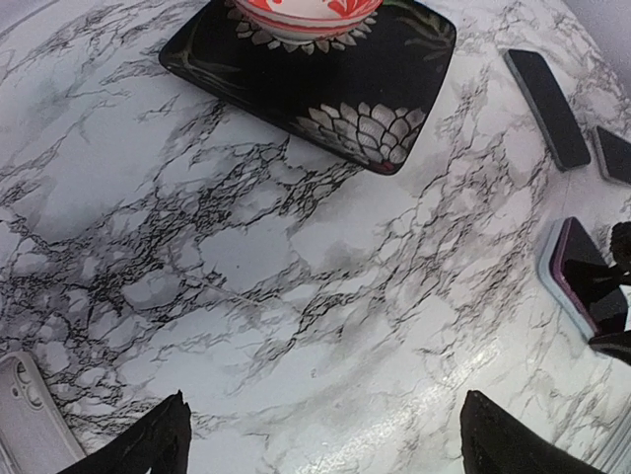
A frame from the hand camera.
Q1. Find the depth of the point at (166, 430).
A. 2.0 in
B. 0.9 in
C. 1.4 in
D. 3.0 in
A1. D

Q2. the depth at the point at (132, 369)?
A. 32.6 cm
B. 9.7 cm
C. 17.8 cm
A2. C

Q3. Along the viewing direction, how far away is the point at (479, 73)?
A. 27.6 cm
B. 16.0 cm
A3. A

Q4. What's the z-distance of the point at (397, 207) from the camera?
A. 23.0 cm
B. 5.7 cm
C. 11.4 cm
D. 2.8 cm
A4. A

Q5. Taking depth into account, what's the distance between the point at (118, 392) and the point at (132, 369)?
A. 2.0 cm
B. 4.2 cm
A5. A

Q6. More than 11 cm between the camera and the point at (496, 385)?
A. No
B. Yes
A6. B

